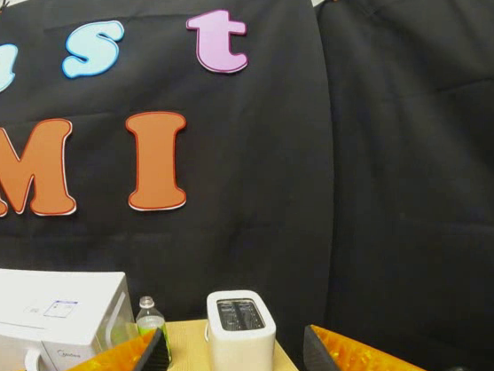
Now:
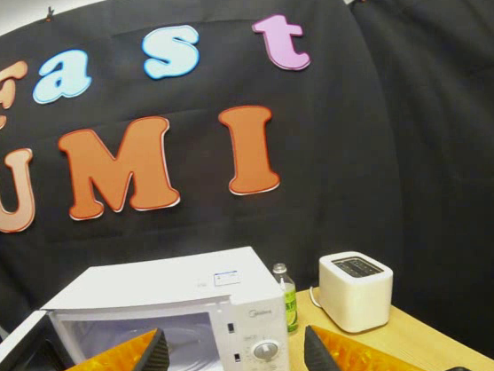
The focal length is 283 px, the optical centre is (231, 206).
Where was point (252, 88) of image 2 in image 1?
[170, 92]
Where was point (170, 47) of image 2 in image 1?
[92, 44]
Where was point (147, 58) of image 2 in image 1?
[68, 55]
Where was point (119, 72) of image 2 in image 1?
[40, 69]
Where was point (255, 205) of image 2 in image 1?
[156, 223]
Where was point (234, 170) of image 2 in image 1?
[135, 183]
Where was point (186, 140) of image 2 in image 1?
[88, 146]
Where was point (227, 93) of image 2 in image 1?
[140, 97]
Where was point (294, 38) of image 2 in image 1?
[234, 37]
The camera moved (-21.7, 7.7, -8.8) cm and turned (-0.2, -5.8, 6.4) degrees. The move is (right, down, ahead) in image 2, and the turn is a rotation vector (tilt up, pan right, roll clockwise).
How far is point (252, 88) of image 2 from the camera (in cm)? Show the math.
In image 1: (170, 92)
Lens distortion: too large to triangulate
Depth by eye ≈ 88.5 cm
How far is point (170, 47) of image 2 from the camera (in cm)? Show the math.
In image 1: (92, 44)
Lens distortion: too large to triangulate
Depth by eye ≈ 82.3 cm
